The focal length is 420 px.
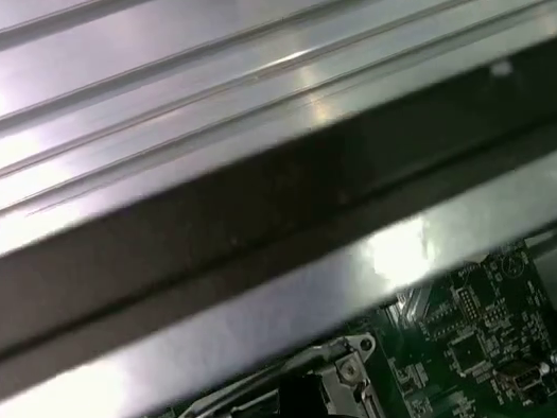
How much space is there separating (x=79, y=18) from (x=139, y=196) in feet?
0.309

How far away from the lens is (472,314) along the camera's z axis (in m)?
0.203

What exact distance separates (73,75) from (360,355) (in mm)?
192

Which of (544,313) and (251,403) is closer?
(251,403)

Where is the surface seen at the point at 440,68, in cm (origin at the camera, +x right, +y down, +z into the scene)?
(9.0, -7.8, 23.5)

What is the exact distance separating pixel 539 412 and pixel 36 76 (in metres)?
0.297

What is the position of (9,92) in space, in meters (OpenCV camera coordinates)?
(-0.130, -0.056, 0.202)

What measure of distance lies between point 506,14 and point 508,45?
0.063ft

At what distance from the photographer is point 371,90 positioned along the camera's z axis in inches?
8.99

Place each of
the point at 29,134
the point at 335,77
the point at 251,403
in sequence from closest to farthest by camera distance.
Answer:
the point at 251,403 → the point at 29,134 → the point at 335,77

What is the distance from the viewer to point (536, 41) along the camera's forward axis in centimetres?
24.2

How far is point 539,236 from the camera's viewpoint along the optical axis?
0.759 ft

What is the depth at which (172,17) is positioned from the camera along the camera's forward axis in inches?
8.55

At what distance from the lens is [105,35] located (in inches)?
8.32

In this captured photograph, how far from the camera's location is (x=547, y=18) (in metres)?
0.246

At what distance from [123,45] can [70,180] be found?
0.073 metres

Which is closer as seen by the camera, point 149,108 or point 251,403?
point 251,403

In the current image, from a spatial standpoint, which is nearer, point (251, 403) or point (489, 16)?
point (251, 403)

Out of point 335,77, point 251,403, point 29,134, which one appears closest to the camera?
point 251,403

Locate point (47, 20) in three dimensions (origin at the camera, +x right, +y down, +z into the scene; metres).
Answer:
(-0.114, -0.092, 0.207)

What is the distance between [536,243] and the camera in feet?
0.758

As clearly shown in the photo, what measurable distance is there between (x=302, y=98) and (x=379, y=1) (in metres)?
0.071

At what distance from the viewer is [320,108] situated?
8.76 inches
